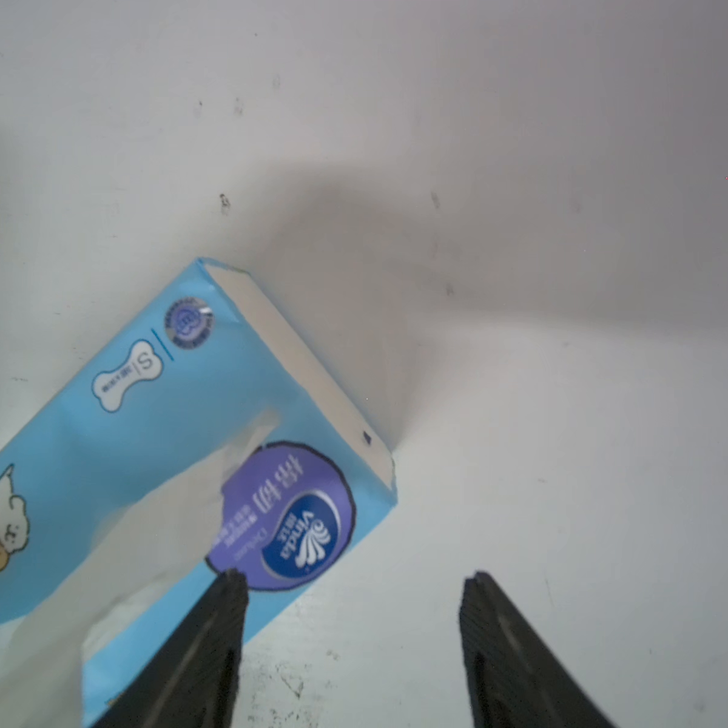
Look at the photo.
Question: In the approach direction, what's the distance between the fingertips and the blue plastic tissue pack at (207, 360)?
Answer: 0.045 meters

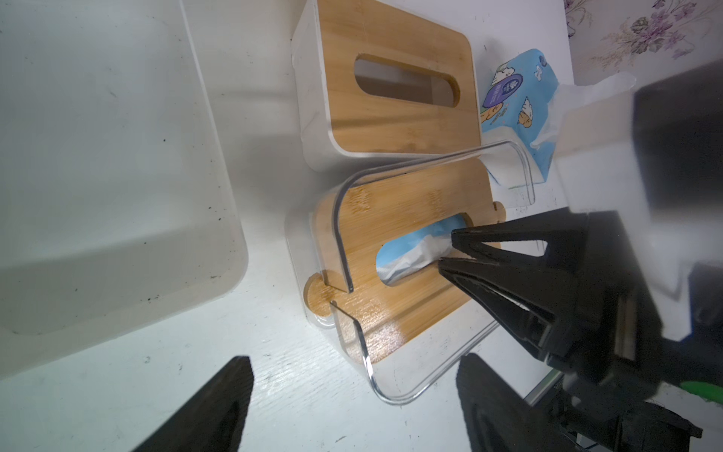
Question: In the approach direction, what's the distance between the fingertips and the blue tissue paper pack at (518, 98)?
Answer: 0.267 meters

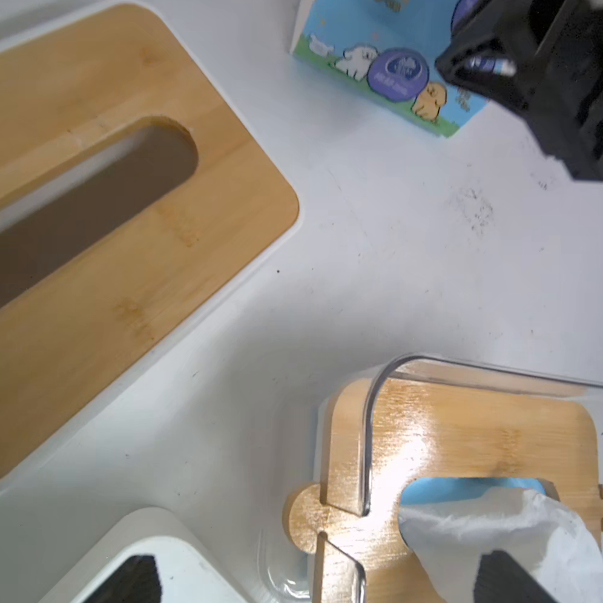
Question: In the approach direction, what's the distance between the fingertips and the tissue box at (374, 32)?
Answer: 0.240 meters

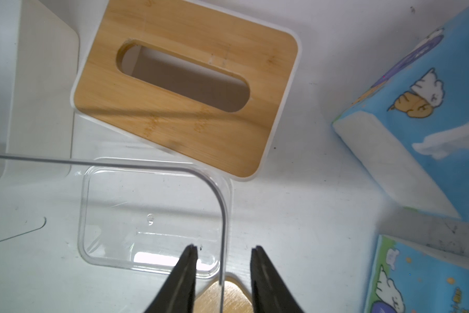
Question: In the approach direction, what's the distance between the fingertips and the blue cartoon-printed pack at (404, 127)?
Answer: 0.057 meters

